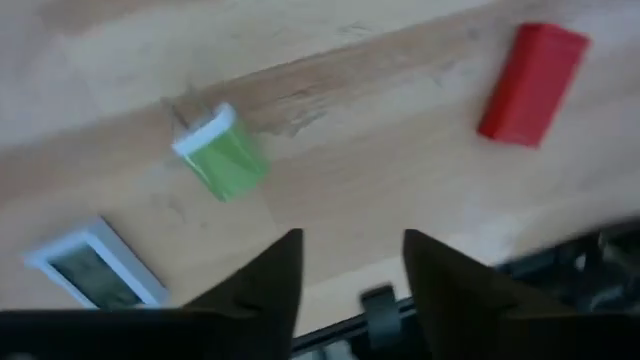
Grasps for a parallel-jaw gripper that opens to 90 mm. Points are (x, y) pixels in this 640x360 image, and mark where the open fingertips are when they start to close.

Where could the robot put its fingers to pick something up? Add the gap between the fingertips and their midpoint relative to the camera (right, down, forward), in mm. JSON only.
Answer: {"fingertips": [[59, 291], [154, 248]], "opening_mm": 59, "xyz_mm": [-120, 48, 178]}

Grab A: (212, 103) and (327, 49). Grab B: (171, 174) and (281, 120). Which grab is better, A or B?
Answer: B

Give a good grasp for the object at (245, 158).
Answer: [[182, 171], [269, 121]]

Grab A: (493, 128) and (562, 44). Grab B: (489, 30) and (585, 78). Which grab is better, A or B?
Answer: B

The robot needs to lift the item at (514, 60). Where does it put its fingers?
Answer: [[472, 60], [577, 103]]

